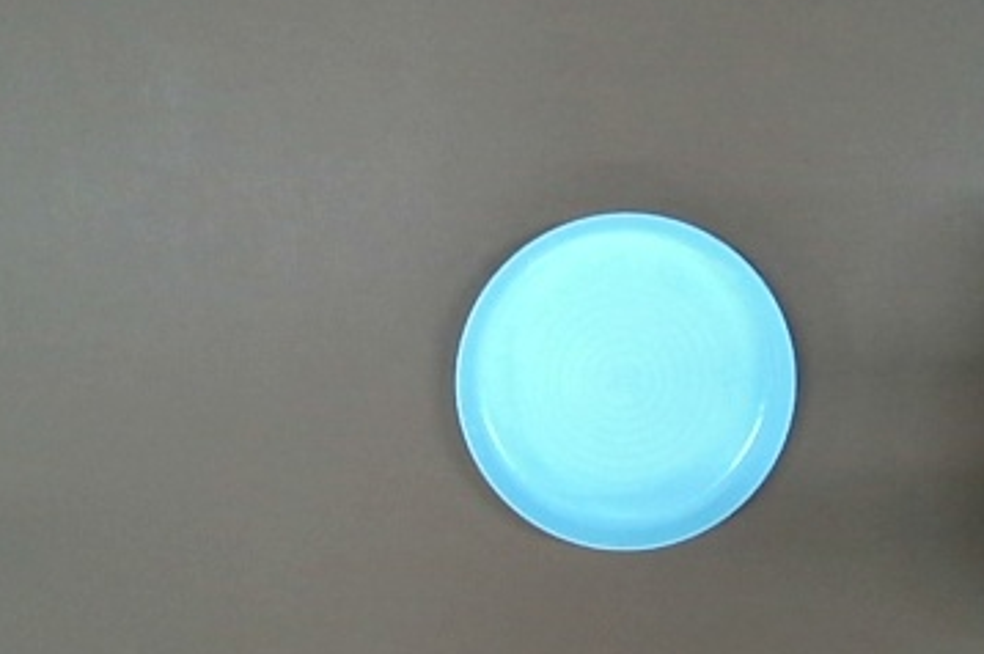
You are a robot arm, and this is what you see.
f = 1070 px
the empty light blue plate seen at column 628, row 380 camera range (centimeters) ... 59.5
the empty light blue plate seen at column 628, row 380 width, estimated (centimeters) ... 18.7
